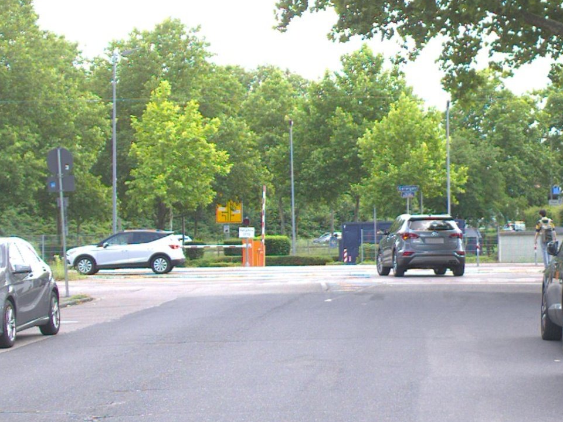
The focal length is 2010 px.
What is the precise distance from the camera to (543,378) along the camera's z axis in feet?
62.6

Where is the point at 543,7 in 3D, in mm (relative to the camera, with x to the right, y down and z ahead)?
(6196, -4773, 47422)

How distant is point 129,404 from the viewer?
1663 centimetres

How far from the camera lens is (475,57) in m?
49.3

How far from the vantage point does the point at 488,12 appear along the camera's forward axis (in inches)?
1847

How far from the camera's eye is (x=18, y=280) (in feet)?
85.2

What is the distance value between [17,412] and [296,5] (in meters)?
32.5

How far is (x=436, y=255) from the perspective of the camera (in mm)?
53276

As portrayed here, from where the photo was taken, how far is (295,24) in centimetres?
4820

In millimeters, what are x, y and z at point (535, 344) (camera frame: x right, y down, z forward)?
(3048, 1596, 24075)

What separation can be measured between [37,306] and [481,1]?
2357cm

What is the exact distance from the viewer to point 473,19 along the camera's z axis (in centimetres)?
4768

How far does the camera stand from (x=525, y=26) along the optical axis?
48698 millimetres

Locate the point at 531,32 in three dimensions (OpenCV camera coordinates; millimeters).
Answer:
(5753, -4085, 46160)

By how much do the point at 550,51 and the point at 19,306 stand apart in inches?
979
